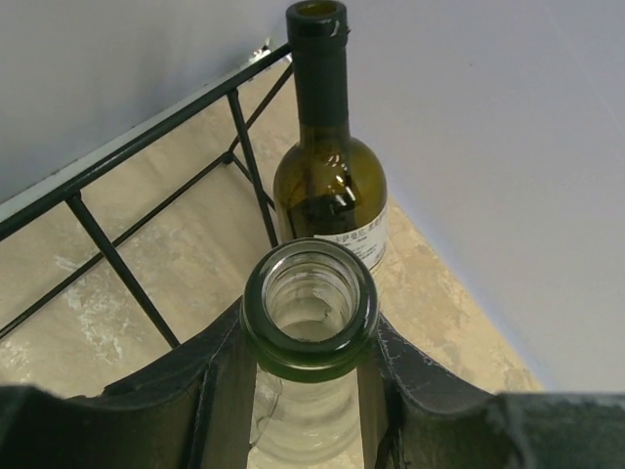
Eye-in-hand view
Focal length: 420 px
For this image, is the camera closer to the spot at pixel (372, 311) or not, when compared with the spot at pixel (461, 340)? -> yes
the depth at the spot at pixel (517, 73)? Round it. -> 35 cm
Estimate the real-world distance between the spot at pixel (191, 77) and the spot at pixel (95, 379). Round it. -> 28 cm
how far is the spot at pixel (591, 46) from the spot at pixel (372, 311) in real life
Round it. -> 32 cm
Who's closer to the camera, the spot at pixel (95, 379) or the spot at pixel (191, 77)? -> the spot at pixel (95, 379)
Is the spot at pixel (591, 46) less than 13 cm out from the lens? -> no
What depth would a depth sensor at the camera report for the spot at pixel (134, 116)? Round it. -> 39 cm
